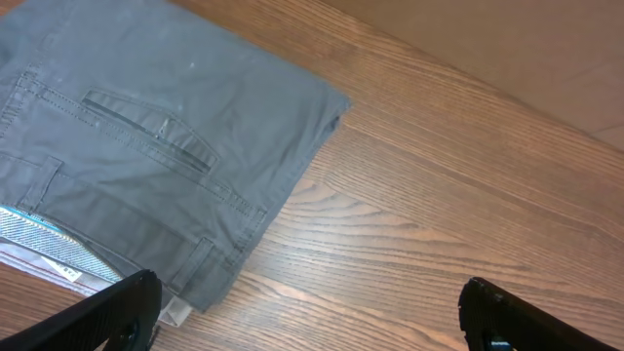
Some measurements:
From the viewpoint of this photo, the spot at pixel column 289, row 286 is 36 cm away.
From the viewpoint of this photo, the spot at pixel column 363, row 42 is 45 cm away.
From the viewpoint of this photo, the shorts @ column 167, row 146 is 29 cm away.
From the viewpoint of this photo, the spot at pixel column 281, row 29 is 42 cm away.
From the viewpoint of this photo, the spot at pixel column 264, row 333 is 34 cm away.
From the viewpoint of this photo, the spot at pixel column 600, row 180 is 52 cm away.
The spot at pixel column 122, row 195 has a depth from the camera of 28 cm.
